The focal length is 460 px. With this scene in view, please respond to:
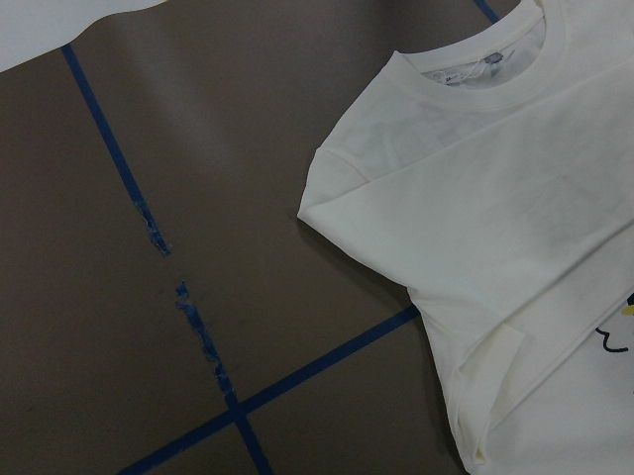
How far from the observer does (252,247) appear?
1.306 ft

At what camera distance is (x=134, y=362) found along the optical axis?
1.210ft

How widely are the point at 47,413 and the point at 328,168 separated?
0.995ft

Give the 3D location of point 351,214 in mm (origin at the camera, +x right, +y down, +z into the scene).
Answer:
(30, -23, 403)

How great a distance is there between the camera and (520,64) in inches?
17.78

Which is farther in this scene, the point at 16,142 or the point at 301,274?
the point at 16,142

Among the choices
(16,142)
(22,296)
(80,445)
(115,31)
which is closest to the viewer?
(80,445)

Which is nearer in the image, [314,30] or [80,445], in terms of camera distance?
[80,445]

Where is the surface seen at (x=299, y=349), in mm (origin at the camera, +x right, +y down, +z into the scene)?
(-14, 88, 371)

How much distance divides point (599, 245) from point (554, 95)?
152 millimetres

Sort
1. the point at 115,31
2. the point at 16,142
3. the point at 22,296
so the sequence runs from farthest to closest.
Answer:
the point at 115,31 → the point at 16,142 → the point at 22,296

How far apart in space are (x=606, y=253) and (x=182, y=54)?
43.4 cm

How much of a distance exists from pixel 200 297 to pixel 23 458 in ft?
0.580

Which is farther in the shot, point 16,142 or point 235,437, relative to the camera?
point 16,142

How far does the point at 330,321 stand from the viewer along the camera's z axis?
0.378 m

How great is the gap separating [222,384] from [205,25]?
35.4cm

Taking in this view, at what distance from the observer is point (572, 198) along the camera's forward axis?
40.6 cm

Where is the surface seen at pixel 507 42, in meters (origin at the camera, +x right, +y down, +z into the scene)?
(0.190, -0.199, 0.460)

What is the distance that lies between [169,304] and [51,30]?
0.324 metres

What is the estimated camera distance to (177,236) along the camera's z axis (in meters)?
0.402

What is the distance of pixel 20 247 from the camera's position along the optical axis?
400 millimetres

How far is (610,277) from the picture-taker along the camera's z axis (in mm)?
384

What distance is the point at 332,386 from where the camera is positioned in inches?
14.26
